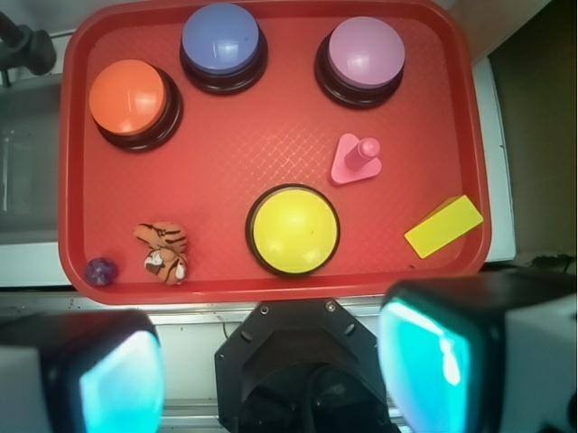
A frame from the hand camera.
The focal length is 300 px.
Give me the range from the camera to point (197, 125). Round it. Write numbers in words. twenty-eight centimetres
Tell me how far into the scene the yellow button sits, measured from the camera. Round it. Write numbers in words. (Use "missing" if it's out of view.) twenty-five centimetres
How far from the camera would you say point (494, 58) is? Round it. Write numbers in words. thirty-one centimetres
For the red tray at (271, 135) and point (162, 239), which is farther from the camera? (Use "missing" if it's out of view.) the red tray at (271, 135)
